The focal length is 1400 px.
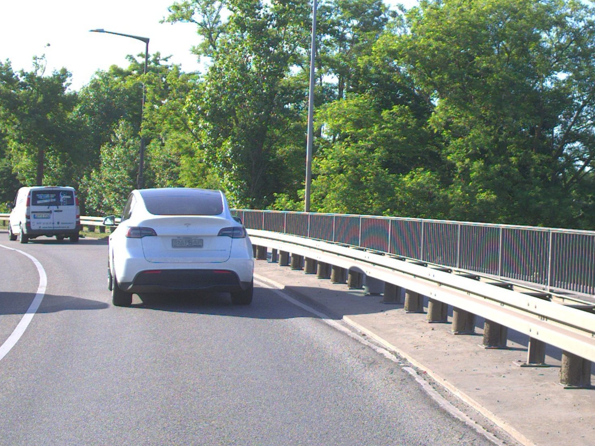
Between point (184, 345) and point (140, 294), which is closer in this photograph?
point (184, 345)

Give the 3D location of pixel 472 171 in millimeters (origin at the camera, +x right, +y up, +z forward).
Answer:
(4680, 1381, 37309)

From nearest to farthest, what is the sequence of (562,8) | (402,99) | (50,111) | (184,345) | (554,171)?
(184,345)
(554,171)
(562,8)
(402,99)
(50,111)

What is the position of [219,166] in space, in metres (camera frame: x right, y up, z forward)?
(-3.08, 2.23, 54.98)

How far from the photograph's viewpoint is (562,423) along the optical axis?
9249mm

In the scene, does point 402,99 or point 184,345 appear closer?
point 184,345

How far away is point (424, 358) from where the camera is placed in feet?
42.1

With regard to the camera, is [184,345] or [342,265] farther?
[342,265]

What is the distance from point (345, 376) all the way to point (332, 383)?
64 centimetres

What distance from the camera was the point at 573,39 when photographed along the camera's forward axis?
136 feet

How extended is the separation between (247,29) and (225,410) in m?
36.7

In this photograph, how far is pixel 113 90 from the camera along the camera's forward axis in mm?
78008

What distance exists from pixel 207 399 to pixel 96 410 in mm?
906

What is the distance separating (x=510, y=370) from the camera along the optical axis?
11716 millimetres

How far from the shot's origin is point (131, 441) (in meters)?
8.69

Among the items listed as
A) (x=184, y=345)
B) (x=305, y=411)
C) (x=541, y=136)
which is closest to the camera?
(x=305, y=411)

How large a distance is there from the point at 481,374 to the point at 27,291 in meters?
12.0

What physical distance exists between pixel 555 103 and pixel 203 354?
2745 cm

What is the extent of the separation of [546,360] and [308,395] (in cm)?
219

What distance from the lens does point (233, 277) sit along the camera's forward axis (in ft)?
59.7

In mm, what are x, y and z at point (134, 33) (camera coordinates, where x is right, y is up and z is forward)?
(-7197, 8323, 61686)

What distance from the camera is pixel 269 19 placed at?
46.4 meters

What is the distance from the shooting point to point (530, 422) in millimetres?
9194
